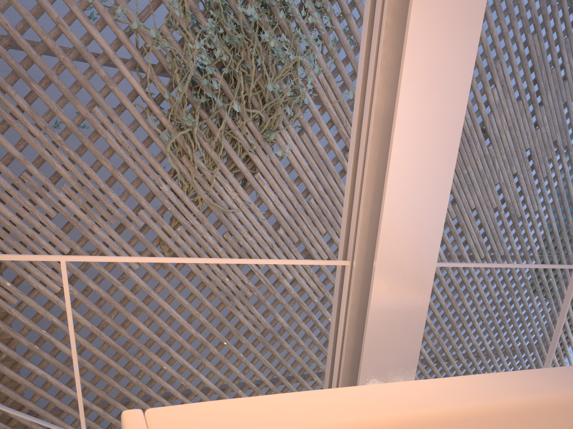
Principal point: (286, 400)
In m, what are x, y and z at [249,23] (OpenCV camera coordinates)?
(-0.16, -1.65, 2.02)

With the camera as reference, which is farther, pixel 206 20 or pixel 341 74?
pixel 341 74

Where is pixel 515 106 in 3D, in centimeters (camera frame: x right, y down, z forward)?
(143, -183, 288)

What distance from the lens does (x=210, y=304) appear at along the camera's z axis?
243 cm

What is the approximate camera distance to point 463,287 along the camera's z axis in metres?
4.80

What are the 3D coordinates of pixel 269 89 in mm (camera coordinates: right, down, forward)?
(-78, -1414, 2095)

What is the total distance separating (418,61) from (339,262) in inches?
14.4

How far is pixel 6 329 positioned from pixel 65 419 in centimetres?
193

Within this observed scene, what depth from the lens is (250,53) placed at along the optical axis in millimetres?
2065

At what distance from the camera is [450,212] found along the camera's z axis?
2.96 m

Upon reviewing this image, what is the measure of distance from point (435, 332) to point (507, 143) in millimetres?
1265

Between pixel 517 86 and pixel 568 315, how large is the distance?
2.07m

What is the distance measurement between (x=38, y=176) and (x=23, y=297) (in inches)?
19.8

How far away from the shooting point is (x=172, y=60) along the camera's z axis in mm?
1921

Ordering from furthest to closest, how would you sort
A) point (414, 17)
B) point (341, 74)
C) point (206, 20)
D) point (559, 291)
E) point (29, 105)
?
point (559, 291) → point (341, 74) → point (206, 20) → point (29, 105) → point (414, 17)

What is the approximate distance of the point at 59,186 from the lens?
3.15 meters

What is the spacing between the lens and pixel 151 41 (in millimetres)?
1874

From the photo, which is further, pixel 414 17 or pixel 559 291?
pixel 559 291

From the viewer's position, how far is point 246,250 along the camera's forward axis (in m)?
2.41

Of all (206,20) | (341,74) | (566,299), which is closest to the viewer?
(566,299)

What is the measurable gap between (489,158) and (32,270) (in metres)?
2.75

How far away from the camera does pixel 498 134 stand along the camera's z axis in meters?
2.90

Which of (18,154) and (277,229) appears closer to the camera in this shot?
(18,154)
